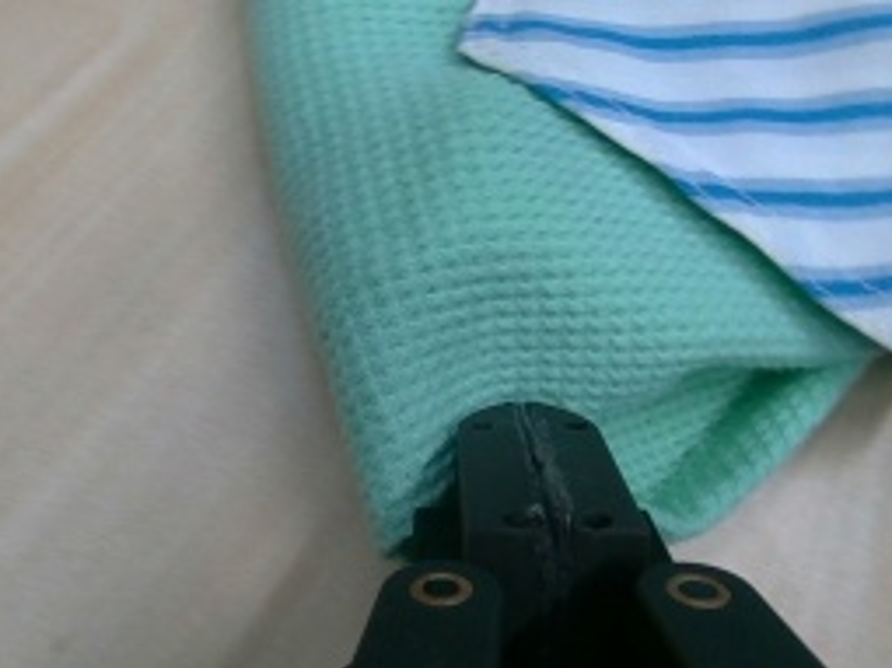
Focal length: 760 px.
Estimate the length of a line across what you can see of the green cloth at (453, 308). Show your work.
Actual size ≈ 5.2 cm
Edges: (348, 432), (600, 136)
Apparent size = √((600 - 348)² + (432 - 136)²) = 389 px
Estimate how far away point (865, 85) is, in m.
0.12
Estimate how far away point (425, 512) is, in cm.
9.0
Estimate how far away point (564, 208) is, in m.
0.10
